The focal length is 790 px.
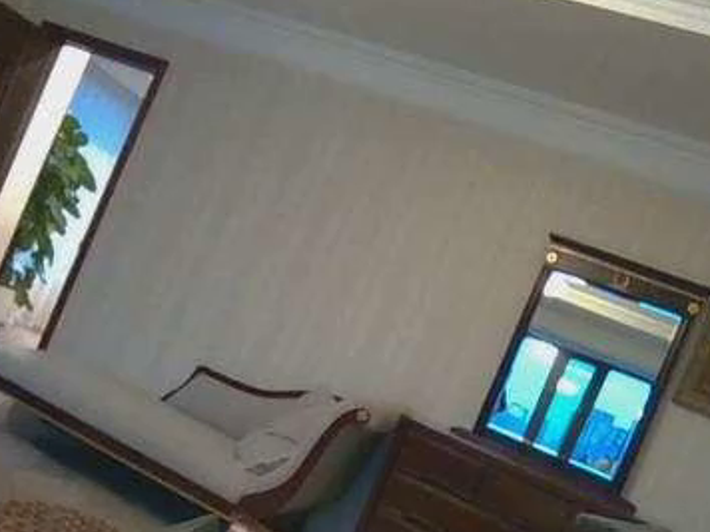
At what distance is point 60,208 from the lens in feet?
17.947

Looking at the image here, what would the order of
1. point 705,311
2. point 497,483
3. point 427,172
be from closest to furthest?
point 497,483, point 705,311, point 427,172

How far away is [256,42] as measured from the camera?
14.107ft

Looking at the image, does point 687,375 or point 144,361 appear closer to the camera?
point 687,375

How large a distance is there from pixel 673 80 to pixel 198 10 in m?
2.506

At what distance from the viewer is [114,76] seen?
15.058 ft

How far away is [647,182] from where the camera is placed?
361.6cm

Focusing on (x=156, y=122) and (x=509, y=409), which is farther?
(x=156, y=122)

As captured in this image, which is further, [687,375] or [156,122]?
[156,122]

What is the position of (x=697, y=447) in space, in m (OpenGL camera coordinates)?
(1.477, -0.782, -3.317)

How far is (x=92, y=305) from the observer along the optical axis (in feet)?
13.947

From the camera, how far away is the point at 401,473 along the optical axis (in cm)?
314.8

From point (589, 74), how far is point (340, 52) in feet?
4.362

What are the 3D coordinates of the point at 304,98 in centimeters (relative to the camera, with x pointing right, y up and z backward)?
(-25.8, 85.0, -417.0)

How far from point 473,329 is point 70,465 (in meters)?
1.966

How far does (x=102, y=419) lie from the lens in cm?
329.3

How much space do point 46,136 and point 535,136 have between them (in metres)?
2.958

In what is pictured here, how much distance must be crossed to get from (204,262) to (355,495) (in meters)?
1.452

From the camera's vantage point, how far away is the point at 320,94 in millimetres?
4149

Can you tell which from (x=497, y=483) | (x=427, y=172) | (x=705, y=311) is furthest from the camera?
(x=427, y=172)

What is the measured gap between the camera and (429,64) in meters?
3.908

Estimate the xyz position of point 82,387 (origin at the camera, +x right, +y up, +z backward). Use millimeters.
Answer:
(-1178, -530, -3378)

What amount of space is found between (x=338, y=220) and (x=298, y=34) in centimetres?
99.0
